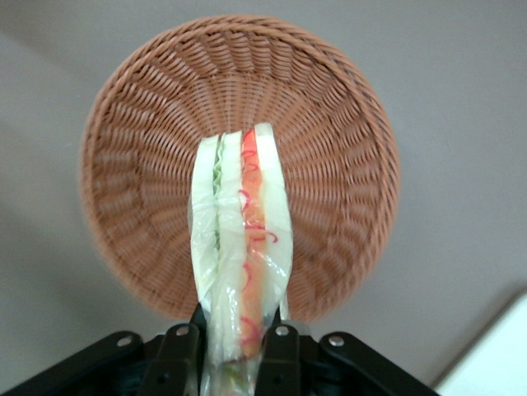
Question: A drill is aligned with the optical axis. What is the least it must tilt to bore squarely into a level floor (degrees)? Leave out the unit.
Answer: 9

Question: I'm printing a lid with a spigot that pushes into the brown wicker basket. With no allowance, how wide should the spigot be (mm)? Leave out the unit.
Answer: 268

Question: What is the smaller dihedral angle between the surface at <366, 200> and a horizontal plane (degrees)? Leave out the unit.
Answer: 63

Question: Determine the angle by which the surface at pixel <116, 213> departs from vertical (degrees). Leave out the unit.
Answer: 32

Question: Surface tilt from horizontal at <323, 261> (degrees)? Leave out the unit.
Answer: 56

